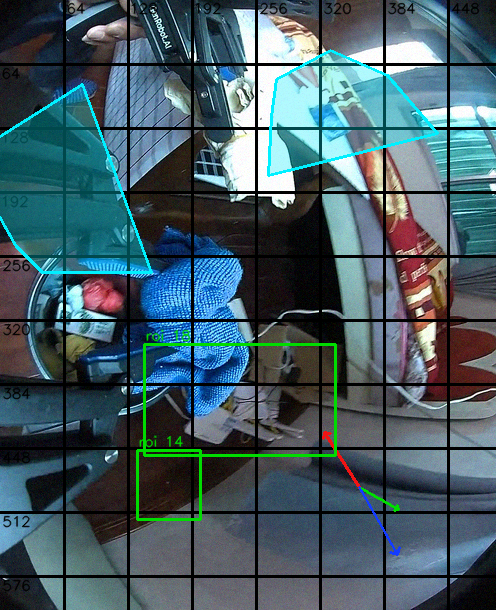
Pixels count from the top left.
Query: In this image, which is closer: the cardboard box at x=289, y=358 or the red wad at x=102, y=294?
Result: red wad
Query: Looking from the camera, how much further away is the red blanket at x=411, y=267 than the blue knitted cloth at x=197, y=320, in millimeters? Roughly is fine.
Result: 435
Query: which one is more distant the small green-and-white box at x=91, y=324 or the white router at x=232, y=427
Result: white router
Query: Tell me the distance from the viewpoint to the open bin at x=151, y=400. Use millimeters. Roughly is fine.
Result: 292
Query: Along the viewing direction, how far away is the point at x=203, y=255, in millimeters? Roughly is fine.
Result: 102
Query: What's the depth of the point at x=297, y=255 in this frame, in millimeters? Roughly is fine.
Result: 1043
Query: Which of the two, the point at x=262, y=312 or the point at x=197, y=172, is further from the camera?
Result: point at x=262, y=312
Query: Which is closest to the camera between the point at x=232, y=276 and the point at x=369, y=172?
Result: point at x=232, y=276
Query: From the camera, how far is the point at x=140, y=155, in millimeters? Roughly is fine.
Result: 284
